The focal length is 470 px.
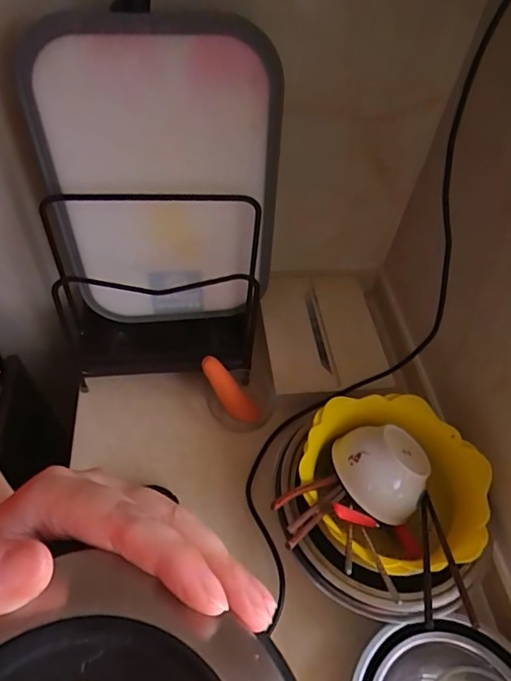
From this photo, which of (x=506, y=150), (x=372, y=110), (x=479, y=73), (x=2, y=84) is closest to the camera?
(x=479, y=73)

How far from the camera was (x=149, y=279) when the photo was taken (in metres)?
0.687

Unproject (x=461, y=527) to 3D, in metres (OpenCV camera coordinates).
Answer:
(0.231, 0.210, 0.528)

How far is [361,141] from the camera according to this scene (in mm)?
780

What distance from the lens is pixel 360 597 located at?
0.518 meters

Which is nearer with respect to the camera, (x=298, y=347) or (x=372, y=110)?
(x=372, y=110)

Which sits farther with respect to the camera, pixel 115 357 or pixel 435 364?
pixel 435 364

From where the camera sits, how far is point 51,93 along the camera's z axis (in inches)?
19.11

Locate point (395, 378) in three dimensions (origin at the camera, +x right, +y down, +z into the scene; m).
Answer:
(0.219, 0.060, 0.739)

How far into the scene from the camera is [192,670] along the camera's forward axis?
0.492ft

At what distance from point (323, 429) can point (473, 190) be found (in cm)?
35.1

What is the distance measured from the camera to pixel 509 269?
0.650 m

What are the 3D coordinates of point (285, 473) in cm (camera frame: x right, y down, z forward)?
(3.9, 17.1, 60.4)

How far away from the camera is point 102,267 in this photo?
672 mm

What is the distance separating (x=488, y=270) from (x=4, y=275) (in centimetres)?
78.5

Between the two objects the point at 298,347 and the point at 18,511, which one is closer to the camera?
the point at 18,511

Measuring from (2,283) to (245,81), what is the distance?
582 mm

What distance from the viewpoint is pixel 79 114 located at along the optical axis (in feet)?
1.610

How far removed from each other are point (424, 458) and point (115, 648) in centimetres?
49.6

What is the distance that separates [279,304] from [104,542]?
0.676 metres

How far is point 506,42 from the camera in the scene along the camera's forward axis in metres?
0.465

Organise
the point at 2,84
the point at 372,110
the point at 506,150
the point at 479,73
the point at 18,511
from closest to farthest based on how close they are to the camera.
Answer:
the point at 18,511 → the point at 479,73 → the point at 506,150 → the point at 2,84 → the point at 372,110

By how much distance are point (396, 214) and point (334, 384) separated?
0.317m
